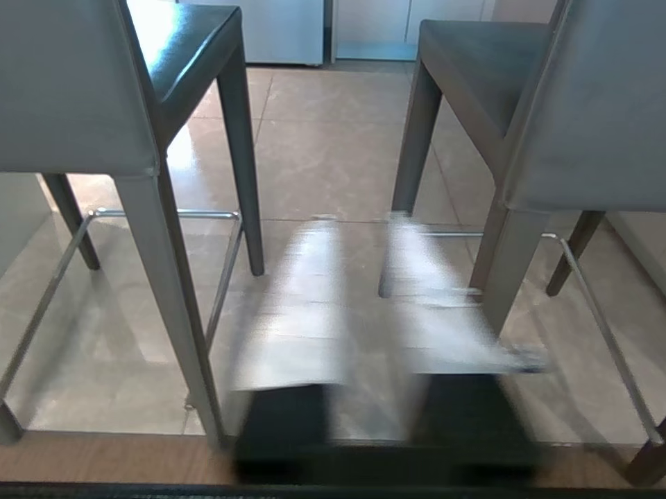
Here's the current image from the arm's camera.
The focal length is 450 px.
From the camera's viewpoint, the closer of the surface at x=546, y=193 and the surface at x=189, y=155 is the surface at x=546, y=193.
The surface at x=85, y=193 lies at roughly 1.25 metres from the camera.
In this image, the depth of the surface at x=122, y=244 is roughly 1.09 metres.
Along the camera's viewing axis, the surface at x=644, y=293 is 1.03 metres out.
The distance from the camera to the surface at x=53, y=268 is 1.02 metres.
Seen from the camera, the surface at x=637, y=310 lies at a depth of 1.00 metres.
